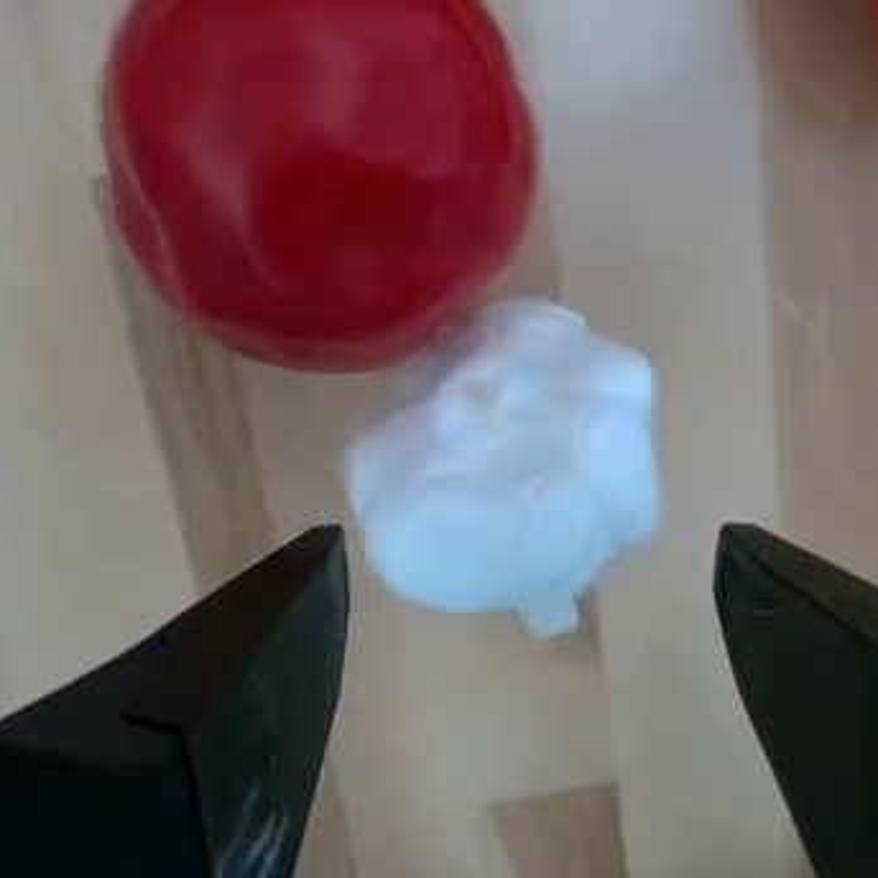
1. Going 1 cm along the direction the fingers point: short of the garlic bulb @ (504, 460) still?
Yes
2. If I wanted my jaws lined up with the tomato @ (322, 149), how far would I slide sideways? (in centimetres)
Left: 3 cm
